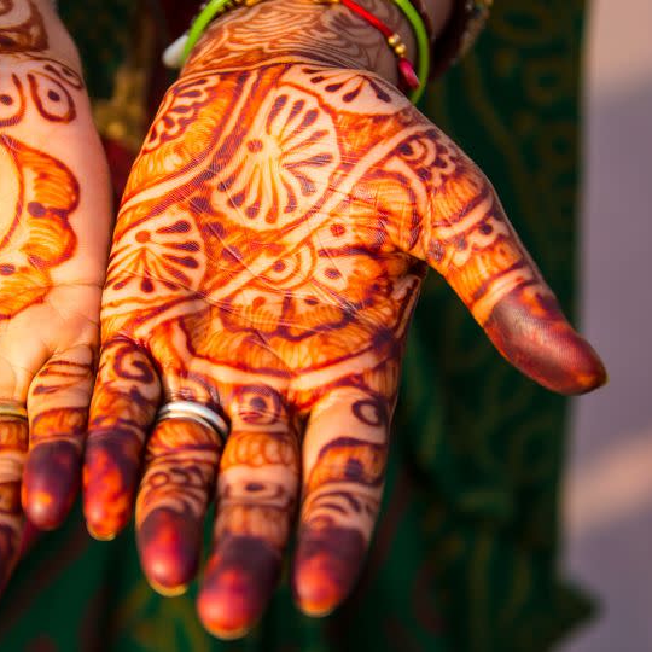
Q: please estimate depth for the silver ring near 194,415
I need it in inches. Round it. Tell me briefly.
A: 17 inches, roughly.
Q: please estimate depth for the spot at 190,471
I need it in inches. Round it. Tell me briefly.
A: 16 inches, roughly.
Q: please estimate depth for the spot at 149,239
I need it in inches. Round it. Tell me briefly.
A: 18 inches, roughly.
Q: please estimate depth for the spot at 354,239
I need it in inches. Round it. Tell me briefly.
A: 18 inches, roughly.
